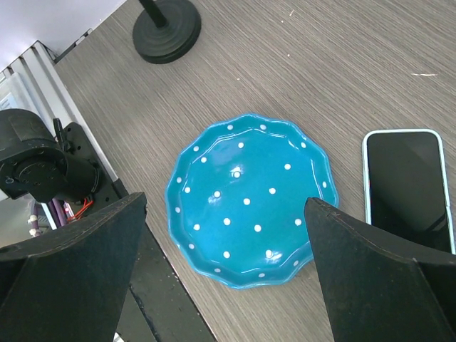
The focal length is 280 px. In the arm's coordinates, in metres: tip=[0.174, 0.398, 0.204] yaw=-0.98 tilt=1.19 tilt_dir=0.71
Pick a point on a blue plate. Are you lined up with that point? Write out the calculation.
Blue plate: pixel (241, 184)
Where the gripper would land if lowered straight down: (270, 232)
Gap right in the picture: about -0.033 m
Gap up in the picture: about 0.055 m
Picture right, in the arm's axes = (cos(yaw), sin(yaw)) = (cos(-0.98), sin(-0.98)) = (0.557, -0.830)
Picture up, in the arm's axes = (-sin(yaw), cos(yaw)) = (0.830, 0.557)
Move = gap right * picture right + gap up * picture up = -0.033 * (0.557, -0.830) + 0.055 * (0.830, 0.557) = (0.027, 0.058) m
Target = tip + move = (0.174, 0.398) + (0.027, 0.058) = (0.201, 0.456) m
Length of the move = sqrt(0.027^2 + 0.058^2) = 0.064 m
Lined up (within 0.02 m)? 0.064 >= 0.02, so no
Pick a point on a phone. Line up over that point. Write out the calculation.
Phone: pixel (406, 185)
Where the gripper would land if lowered straight down: (270, 232)
Gap right in the picture: about 0.141 m
Gap up in the picture: about 0.044 m
Picture right, in the arm's axes = (cos(yaw), sin(yaw)) = (cos(-0.98), sin(-0.98)) = (0.557, -0.830)
Picture up, in the arm's axes = (-sin(yaw), cos(yaw)) = (0.830, 0.557)
Move = gap right * picture right + gap up * picture up = 0.141 * (0.557, -0.830) + 0.044 * (0.830, 0.557) = (0.115, -0.093) m
Target = tip + move = (0.174, 0.398) + (0.115, -0.093) = (0.289, 0.305) m
Length of the move = sqrt(0.115^2 + (-0.093)^2) = 0.148 m
Lined up already (within 0.02 m)? 0.148 >= 0.02, so no
